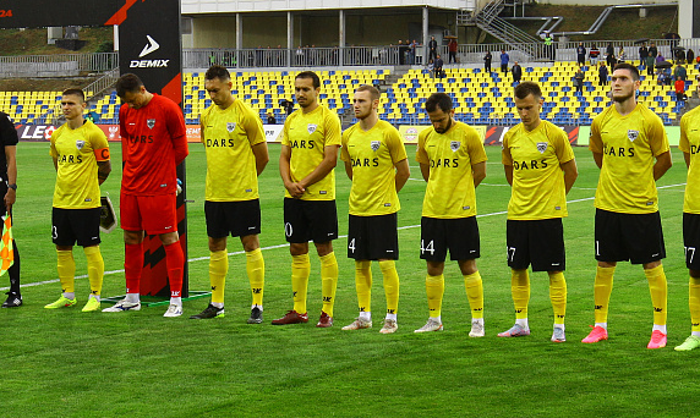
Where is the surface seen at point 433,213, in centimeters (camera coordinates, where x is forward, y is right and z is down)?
(1007, 70, 4)

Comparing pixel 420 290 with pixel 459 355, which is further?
pixel 420 290

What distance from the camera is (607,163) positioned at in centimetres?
958

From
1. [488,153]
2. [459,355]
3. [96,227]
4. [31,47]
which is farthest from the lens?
[31,47]

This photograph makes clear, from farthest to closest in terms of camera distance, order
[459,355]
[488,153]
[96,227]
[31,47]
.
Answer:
[31,47] → [488,153] → [96,227] → [459,355]

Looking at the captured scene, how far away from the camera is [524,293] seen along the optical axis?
32.7 feet

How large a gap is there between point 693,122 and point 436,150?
209 cm

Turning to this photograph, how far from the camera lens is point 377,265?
1536cm

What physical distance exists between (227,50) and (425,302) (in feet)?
169

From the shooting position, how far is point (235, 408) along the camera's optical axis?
753 cm

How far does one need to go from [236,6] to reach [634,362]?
2248 inches

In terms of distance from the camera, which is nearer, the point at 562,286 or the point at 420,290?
the point at 562,286

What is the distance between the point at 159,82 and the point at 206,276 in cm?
254

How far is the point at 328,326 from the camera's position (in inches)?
411

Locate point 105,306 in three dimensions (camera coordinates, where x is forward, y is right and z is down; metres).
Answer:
(11.73, -2.33, 0.93)

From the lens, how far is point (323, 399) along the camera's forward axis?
777cm

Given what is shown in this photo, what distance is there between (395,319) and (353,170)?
4.33ft

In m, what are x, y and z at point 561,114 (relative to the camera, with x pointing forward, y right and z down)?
(48.24, 8.47, -3.80)

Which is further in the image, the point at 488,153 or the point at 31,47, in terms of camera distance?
the point at 31,47

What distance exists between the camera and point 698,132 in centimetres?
918

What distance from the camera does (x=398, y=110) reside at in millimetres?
52602

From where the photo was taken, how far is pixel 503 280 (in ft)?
43.8

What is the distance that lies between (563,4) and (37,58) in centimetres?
2807
